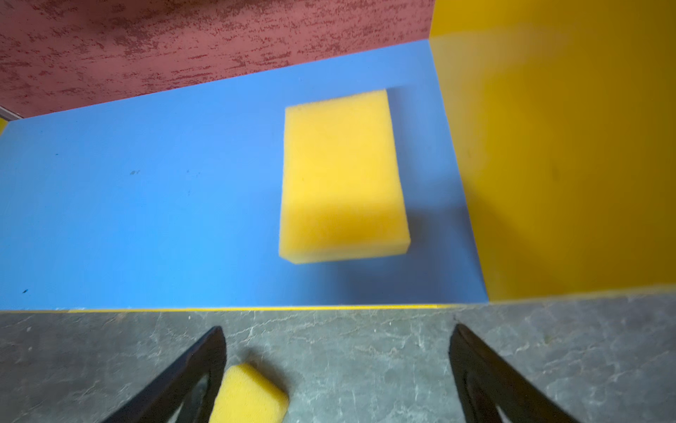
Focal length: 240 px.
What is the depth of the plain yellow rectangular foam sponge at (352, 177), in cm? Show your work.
Physical size ~ 6.9 cm
Endpoints: (282, 189), (398, 170)
Size in pixels = sqrt((398 - 282)**2 + (189 - 170)**2) = 118 px
Distance from the camera = focal length * physical size / size in pixels = 240 * 6.9 / 118 = 14.0 cm
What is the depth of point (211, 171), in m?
0.197
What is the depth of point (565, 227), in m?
0.072
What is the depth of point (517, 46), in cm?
8.7
